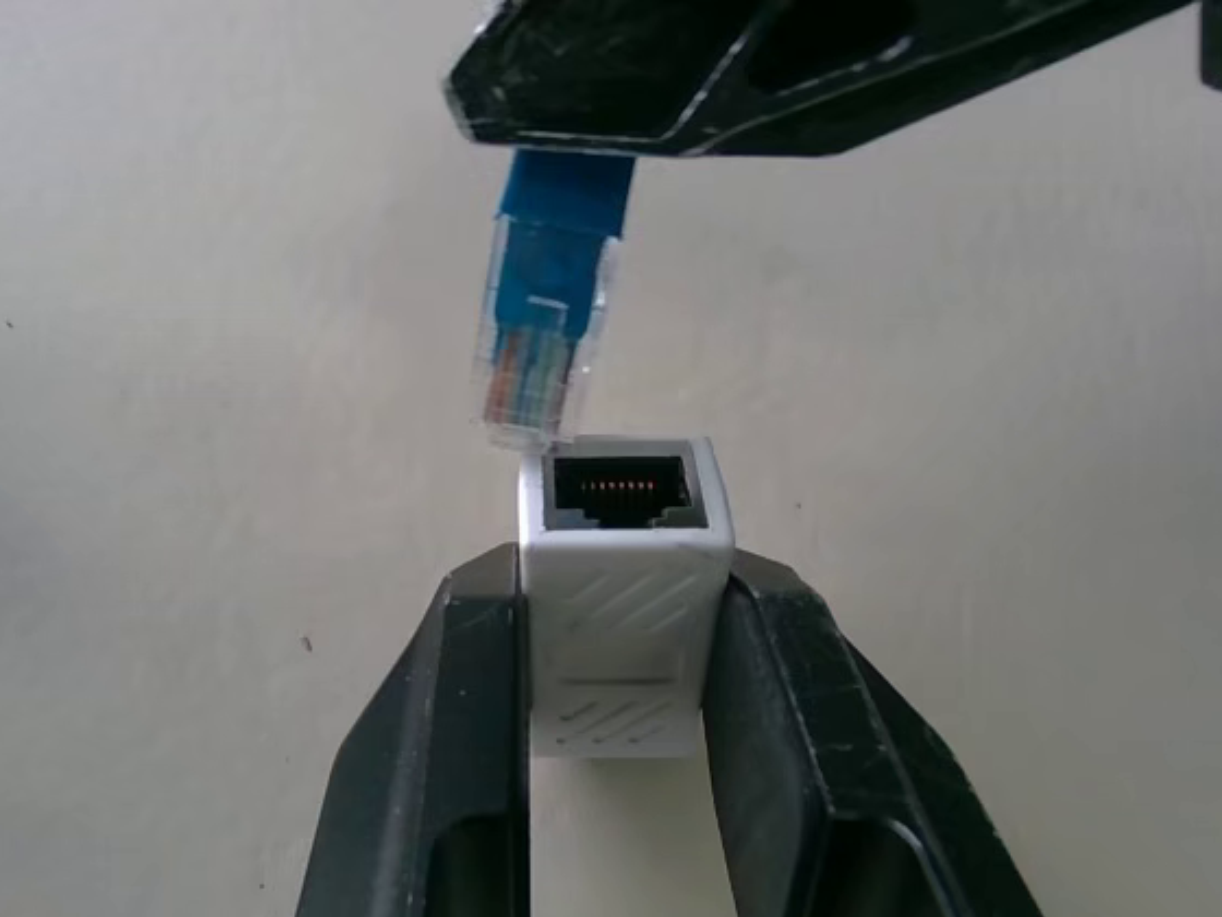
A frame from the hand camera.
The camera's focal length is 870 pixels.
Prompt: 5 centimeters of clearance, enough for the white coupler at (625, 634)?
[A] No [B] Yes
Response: [B] Yes

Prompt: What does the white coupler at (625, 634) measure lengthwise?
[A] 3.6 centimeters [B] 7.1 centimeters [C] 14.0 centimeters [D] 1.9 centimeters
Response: [A] 3.6 centimeters

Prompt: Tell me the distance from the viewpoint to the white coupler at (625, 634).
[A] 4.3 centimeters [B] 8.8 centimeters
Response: [B] 8.8 centimeters

